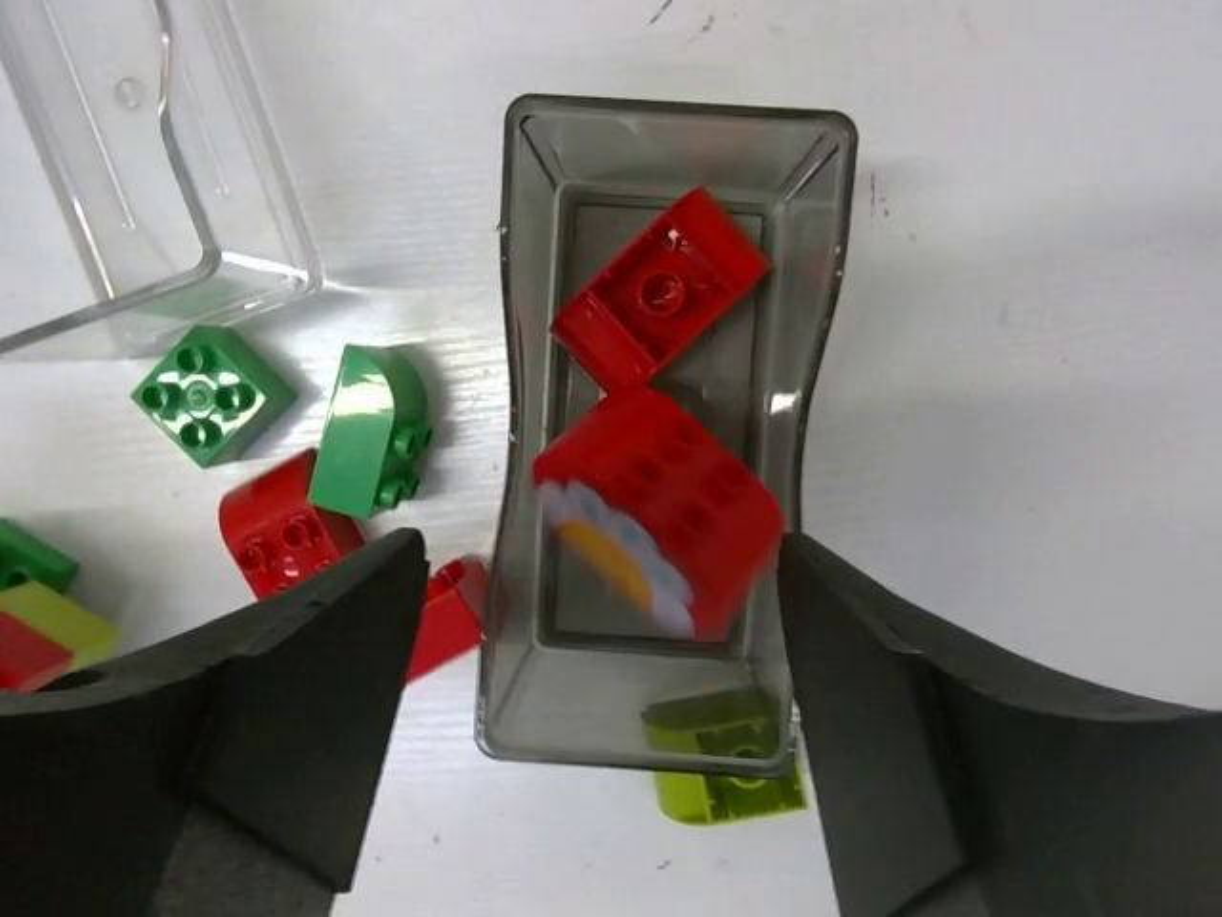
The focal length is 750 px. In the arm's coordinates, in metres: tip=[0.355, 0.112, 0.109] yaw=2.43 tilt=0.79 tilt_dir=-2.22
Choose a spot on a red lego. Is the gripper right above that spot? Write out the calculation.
Red lego: pixel (659, 287)
Spot straight below the gripper: (629, 487)
Gap right in the image ≈ 0.010 m
Gap up in the image ≈ 0.060 m
Image right, in the arm's axes = (cos(yaw), sin(yaw)) = (cos(2.43), sin(2.43)) = (-0.757, 0.653)
Image up, in the arm's axes = (-sin(yaw), cos(yaw)) = (-0.653, -0.757)
Move = gap right * image right + gap up * image up = 0.010 * (-0.757, 0.653) + 0.060 * (-0.653, -0.757) = (-0.047, -0.039) m
New position = tip + move = (0.355, 0.112) + (-0.047, -0.039) = (0.308, 0.073) m
Length of the move = sqrt((-0.047)^2 + (-0.039)^2) = 0.061 m
Lined up (within 0.02 m)? 0.061 >= 0.02, so no
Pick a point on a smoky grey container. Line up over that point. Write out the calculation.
Smoky grey container: pixel (678, 113)
Spot straight below the gripper: (629, 487)
Gap right in the image ≈ 0.015 m
Gap up in the image ≈ 0.095 m
Image right, in the arm's axes = (cos(yaw), sin(yaw)) = (cos(2.43), sin(2.43)) = (-0.757, 0.653)
Image up, in the arm's axes = (-sin(yaw), cos(yaw)) = (-0.653, -0.757)
Move = gap right * image right + gap up * image up = 0.015 * (-0.757, 0.653) + 0.095 * (-0.653, -0.757) = (-0.073, -0.062) m
New position = tip + move = (0.355, 0.112) + (-0.073, -0.062) = (0.282, 0.050) m
Length of the move = sqrt((-0.073)^2 + (-0.062)^2) = 0.096 m
Lined up before the move (within 0.02 m)? 0.096 >= 0.02, so no
